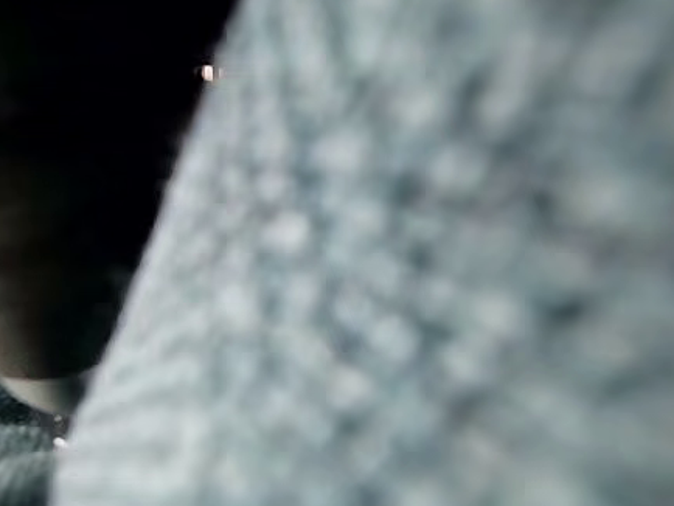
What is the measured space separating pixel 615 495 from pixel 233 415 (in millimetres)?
30

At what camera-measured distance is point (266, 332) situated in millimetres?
43

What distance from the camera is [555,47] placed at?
0.130ft

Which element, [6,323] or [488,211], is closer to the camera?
[488,211]

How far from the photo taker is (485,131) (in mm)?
37

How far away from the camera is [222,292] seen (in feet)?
0.15

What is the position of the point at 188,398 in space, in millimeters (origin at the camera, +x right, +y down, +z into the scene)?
(-14, 14, 45)

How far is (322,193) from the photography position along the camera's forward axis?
0.04 metres

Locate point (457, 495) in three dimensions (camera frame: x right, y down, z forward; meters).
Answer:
(0.009, 0.019, 0.037)

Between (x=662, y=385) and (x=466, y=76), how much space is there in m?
0.03

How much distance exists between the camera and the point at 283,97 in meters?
0.04

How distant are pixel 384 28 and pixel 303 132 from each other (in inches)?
0.46

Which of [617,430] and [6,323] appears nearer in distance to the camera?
[617,430]

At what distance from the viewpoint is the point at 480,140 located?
0.04m

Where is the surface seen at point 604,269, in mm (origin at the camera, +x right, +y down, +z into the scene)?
(19, 1, 35)

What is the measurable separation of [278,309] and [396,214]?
14mm

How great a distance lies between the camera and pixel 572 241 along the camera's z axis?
0.116 ft

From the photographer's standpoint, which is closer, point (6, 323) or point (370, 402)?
point (370, 402)

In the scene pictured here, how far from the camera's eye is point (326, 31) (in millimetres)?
41

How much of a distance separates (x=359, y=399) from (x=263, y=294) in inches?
0.50
